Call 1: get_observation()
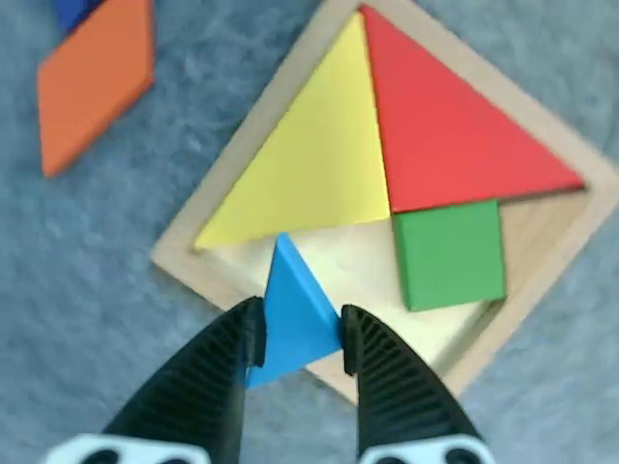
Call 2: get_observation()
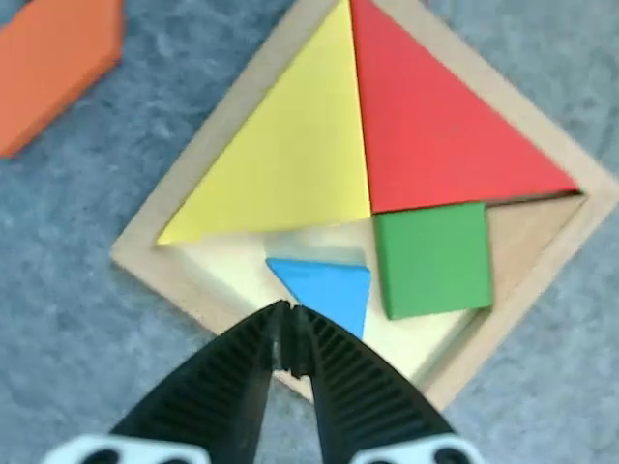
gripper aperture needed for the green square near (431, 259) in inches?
Around 1.4 inches

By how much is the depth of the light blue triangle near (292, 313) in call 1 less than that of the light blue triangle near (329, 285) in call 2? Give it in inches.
1.2 inches

